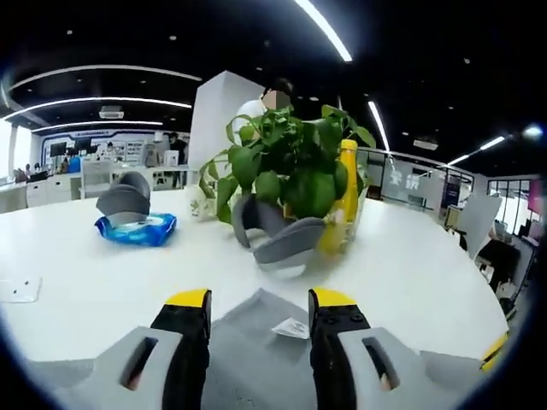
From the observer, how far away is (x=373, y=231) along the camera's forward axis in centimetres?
46.5

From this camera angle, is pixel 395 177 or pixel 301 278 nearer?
pixel 301 278

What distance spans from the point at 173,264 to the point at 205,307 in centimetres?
17.8

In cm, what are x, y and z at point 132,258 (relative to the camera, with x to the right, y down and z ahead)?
(-20.4, 7.6, 21.3)

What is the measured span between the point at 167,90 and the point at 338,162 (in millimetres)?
4878

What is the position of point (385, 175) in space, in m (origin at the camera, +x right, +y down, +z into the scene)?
(4.581, -1.258, 5.809)

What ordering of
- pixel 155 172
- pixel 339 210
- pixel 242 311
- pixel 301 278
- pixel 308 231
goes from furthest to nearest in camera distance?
pixel 155 172, pixel 339 210, pixel 301 278, pixel 308 231, pixel 242 311

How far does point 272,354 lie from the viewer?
114mm

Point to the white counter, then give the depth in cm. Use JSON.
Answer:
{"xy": [410, 282], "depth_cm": 21.1}

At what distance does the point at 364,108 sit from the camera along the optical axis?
3.40 m

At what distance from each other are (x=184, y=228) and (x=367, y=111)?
4804 millimetres

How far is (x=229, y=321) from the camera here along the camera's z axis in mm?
147

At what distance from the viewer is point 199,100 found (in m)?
3.20

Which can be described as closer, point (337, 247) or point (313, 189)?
point (313, 189)

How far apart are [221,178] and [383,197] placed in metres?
7.17

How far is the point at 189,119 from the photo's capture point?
4989mm

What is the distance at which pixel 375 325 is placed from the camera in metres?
0.14

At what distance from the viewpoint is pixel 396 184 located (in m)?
5.52

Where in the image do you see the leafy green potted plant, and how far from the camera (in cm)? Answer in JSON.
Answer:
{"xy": [286, 166], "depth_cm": 29.8}
